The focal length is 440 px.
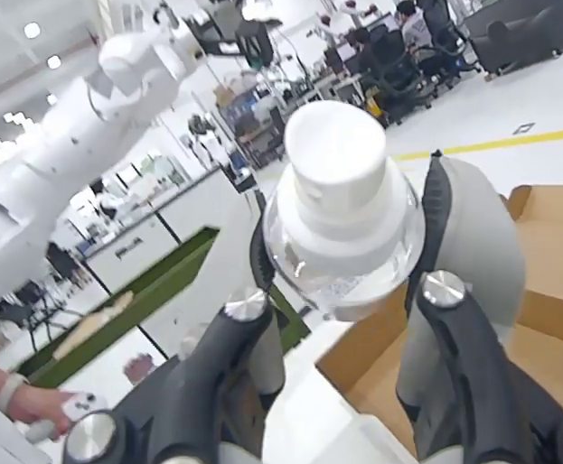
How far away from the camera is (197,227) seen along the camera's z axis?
2.045 m

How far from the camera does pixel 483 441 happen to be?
6.1cm

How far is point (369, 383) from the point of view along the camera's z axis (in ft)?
1.921

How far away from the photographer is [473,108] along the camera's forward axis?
10.506ft

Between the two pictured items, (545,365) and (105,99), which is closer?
(545,365)

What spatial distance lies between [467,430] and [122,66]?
2.063 ft

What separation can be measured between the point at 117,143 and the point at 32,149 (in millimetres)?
101

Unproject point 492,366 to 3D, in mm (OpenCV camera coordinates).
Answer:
(36, 24, 72)

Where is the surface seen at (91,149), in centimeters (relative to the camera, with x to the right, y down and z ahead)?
(-25.8, -11.1, 61.9)

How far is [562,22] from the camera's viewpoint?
2871 mm

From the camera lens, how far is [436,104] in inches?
161.42

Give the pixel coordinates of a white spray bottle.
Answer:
(341, 225)

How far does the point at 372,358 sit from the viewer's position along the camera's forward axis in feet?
1.998

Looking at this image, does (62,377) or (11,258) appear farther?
(62,377)

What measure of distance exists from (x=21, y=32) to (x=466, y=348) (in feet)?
22.579

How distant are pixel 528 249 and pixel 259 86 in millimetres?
5718

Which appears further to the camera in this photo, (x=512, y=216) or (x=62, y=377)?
(x=62, y=377)

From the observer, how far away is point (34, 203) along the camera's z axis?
0.617 metres
